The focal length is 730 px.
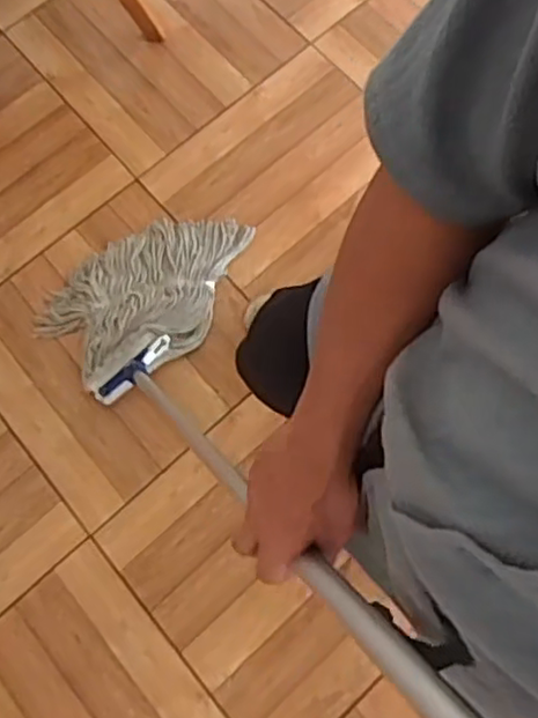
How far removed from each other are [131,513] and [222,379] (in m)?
0.289

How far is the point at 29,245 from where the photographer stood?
1.447 m

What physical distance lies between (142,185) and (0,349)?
432 millimetres

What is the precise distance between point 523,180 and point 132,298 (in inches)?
44.86

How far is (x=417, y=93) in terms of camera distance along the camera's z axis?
1.040 feet

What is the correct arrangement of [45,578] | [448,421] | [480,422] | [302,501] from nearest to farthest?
1. [480,422]
2. [448,421]
3. [302,501]
4. [45,578]

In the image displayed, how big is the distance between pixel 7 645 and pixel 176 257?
0.742 meters

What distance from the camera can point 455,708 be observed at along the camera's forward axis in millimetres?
372

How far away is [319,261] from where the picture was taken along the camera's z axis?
4.725 feet

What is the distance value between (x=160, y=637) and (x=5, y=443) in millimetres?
444

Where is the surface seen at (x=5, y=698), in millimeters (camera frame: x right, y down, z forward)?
(-439, 550, 1286)

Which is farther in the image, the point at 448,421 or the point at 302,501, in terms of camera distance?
the point at 302,501

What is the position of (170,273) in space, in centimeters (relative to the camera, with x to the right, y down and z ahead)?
(-19.5, -17.7, 141.7)

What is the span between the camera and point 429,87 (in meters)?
0.309

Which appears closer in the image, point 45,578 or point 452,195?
point 452,195

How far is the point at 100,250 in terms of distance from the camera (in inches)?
57.17

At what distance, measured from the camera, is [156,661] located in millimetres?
1306

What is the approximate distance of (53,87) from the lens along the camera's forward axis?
152.0 cm

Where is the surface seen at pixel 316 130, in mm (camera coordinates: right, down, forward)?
(100, -495, 1494)

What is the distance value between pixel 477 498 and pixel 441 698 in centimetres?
13.2

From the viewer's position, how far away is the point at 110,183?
1.471m

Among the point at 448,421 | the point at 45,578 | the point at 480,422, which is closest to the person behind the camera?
the point at 480,422
